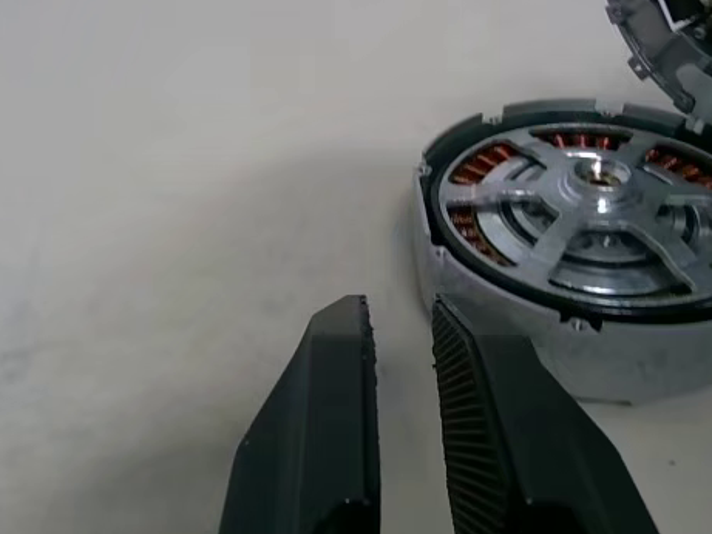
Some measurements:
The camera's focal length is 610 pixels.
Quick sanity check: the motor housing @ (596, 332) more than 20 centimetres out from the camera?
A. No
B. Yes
A.

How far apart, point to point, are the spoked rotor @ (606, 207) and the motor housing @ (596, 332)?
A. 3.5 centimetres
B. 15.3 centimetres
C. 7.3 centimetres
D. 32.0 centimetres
A.

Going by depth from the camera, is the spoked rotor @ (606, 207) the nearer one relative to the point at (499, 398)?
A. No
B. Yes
A.

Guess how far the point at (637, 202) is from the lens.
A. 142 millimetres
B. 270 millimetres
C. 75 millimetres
A.

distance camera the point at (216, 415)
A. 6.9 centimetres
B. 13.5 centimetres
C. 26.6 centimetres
B.

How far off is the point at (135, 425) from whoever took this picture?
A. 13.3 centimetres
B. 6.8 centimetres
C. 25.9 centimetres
A.

